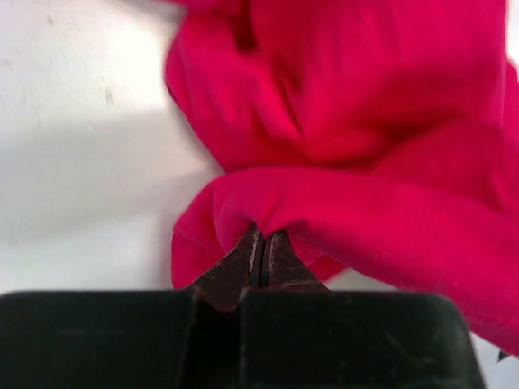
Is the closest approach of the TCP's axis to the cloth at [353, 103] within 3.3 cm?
No.

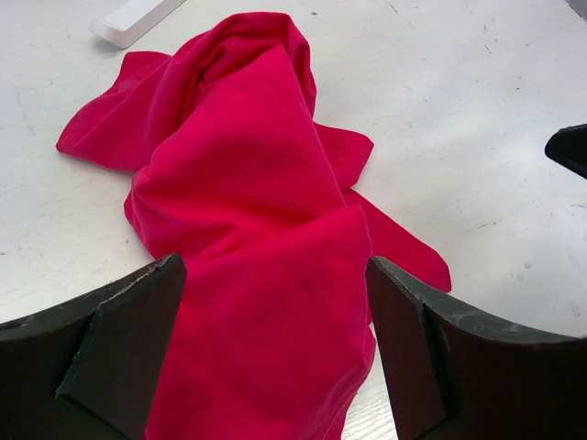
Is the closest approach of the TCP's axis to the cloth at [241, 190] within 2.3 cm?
No.

